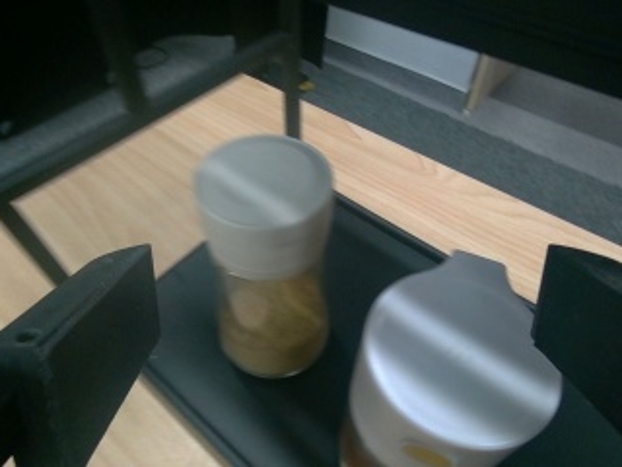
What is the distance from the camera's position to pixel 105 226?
39.6 cm

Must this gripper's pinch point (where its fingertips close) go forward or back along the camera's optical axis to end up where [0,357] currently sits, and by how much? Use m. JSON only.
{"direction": "back", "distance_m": 0.054}

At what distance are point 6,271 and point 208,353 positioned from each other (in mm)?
213

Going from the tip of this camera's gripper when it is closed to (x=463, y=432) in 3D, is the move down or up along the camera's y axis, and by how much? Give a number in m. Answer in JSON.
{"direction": "down", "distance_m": 0.060}

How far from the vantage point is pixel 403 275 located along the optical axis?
342 millimetres

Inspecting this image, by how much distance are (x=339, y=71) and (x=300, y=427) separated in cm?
187.7

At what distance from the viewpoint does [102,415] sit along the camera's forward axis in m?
0.073

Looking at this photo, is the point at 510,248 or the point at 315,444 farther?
the point at 510,248

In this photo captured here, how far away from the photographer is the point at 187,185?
43.3 cm

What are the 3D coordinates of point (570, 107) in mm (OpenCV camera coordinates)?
(1034, -500, 1680)

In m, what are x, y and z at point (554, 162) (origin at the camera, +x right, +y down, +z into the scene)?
(0.854, -0.249, 1.479)

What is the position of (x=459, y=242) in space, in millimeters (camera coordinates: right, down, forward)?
(135, 8, 384)

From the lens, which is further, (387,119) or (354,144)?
(387,119)

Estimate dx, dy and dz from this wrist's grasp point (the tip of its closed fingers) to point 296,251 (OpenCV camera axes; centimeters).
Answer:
(-1.5, 0.2, 8.6)

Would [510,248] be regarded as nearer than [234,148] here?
No

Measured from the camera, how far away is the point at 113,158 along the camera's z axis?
1.512 ft

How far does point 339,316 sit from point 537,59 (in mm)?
201

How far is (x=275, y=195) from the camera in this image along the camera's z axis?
0.623ft

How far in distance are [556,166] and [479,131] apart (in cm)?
29.9

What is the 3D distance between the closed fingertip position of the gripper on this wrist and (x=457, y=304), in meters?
0.077

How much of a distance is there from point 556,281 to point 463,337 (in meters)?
0.072

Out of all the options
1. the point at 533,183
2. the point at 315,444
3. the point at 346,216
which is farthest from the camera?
the point at 533,183

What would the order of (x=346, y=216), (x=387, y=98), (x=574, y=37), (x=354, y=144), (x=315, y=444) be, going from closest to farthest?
(x=574, y=37)
(x=315, y=444)
(x=346, y=216)
(x=354, y=144)
(x=387, y=98)

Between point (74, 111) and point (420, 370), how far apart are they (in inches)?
67.69

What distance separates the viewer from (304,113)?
0.513m

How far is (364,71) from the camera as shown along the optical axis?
6.128 feet

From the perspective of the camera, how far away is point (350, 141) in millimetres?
476
